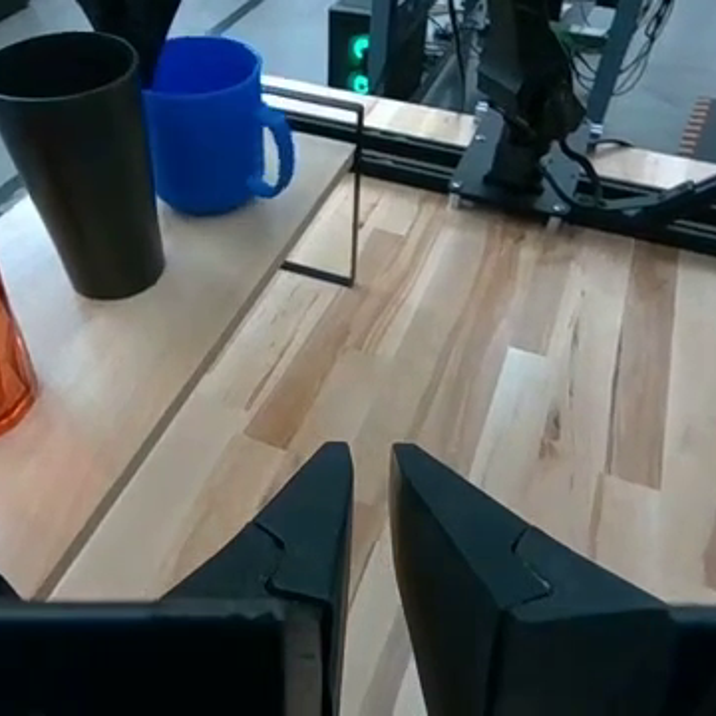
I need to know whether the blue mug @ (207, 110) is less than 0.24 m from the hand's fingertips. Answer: No.
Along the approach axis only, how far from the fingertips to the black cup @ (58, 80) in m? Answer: Around 0.271 m.
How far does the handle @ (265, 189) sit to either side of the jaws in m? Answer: Left 0.051 m.
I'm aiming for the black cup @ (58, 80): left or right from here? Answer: Left.
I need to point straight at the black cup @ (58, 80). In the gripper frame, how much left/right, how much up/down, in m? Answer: Left 0.150 m / up 0.081 m.
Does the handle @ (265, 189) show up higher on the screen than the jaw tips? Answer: Yes.
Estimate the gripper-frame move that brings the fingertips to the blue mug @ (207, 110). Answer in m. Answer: Left 0.081 m / up 0.067 m / forward 0.328 m.
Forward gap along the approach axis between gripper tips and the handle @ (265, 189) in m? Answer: Around 0.375 m.
